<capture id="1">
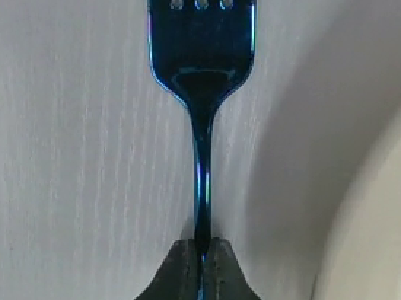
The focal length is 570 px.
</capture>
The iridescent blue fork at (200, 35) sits 12.4 cm from the camera.
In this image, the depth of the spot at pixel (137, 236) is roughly 14.4 cm.
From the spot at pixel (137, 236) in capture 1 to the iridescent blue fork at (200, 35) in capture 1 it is 5.3 cm.
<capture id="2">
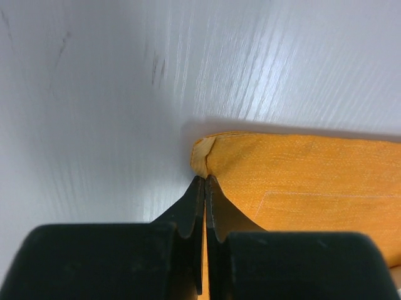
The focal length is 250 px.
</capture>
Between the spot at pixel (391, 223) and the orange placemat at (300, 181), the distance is 10.8 cm.
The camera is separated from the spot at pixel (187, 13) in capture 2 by 9.3 cm.
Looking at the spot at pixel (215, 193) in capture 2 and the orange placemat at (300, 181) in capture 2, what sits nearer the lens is the spot at pixel (215, 193) in capture 2.
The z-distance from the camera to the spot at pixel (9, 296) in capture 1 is 15.0 cm.
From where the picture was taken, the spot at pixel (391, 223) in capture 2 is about 19.8 cm away.
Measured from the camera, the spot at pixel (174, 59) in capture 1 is 12.5 cm away.
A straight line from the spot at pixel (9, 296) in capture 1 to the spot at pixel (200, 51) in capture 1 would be 8.3 cm long.
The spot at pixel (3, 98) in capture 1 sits 13.1 cm from the camera.
